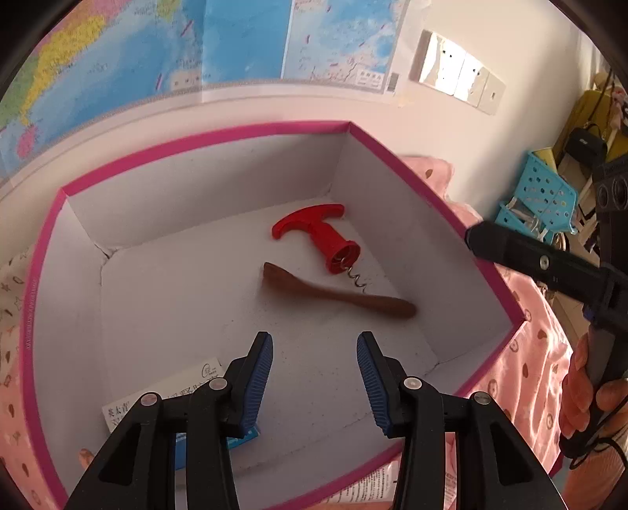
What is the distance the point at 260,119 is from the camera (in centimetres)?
20.5

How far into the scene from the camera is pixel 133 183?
155 mm

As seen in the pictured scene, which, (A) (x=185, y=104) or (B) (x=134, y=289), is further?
(B) (x=134, y=289)

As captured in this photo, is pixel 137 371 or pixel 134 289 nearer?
pixel 137 371

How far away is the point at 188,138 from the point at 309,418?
24.1 centimetres

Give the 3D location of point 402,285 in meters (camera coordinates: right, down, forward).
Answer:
(0.083, 0.009, 0.220)

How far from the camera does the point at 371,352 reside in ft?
0.313

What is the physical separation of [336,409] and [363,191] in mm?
203

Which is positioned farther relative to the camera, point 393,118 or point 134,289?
point 393,118

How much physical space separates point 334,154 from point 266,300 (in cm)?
16.7

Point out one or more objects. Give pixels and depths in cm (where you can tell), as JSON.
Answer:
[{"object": "blue basket", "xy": [541, 195]}, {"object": "brown wooden spoon", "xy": [337, 294], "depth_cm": 21.6}, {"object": "red corkscrew", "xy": [318, 235], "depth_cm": 23.2}, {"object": "pink box", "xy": [243, 131], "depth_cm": 17.5}]

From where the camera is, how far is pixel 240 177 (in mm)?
212

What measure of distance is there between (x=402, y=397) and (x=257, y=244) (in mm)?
200

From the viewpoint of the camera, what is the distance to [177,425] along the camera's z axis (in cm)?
5.8

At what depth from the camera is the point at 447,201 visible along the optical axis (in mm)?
376

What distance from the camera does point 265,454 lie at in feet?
0.454

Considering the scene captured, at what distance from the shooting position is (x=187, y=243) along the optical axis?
0.222m

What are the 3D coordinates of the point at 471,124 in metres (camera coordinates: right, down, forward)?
(0.288, -0.279, 0.310)
